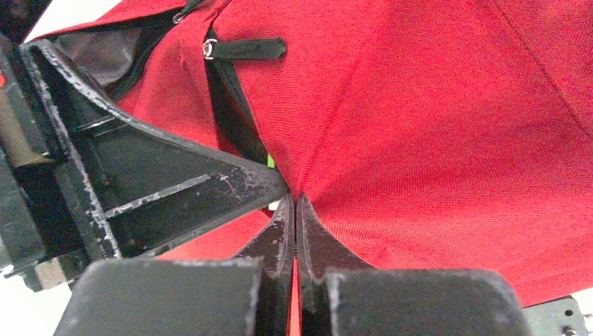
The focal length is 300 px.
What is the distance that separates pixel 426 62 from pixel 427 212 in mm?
85

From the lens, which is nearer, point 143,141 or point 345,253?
point 345,253

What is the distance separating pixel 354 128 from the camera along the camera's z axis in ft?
0.557

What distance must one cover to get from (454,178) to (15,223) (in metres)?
0.194

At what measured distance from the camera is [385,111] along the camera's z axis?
17.1 centimetres

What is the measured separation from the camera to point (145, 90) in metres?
0.225

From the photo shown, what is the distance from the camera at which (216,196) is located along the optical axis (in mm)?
140

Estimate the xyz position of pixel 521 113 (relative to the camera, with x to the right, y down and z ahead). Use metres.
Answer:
(0.124, -0.031, 0.167)

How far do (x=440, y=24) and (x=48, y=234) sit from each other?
0.205 m

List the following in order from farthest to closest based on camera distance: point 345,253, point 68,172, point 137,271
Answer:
point 68,172, point 345,253, point 137,271

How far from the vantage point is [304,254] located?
82 mm

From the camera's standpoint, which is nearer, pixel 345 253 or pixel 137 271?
pixel 137 271

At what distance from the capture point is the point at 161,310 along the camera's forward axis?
1.18 inches

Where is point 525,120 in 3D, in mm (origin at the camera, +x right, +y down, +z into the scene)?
(127, -27, 168)

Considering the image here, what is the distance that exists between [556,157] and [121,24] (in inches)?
11.48

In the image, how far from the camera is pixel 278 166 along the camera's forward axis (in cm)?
16.2

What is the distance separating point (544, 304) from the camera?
0.860ft
